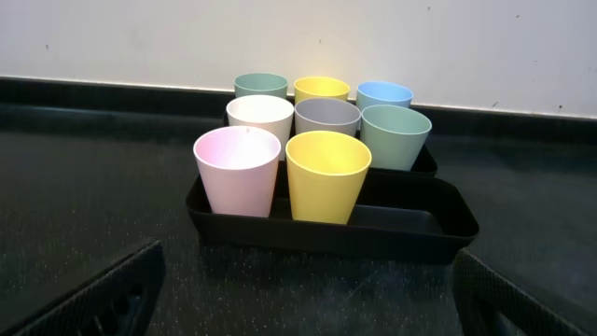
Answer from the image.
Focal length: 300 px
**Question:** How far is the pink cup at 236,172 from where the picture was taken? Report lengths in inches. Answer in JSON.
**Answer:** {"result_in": 9.5}

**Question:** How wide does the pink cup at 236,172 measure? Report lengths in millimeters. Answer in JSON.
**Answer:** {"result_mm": 66}

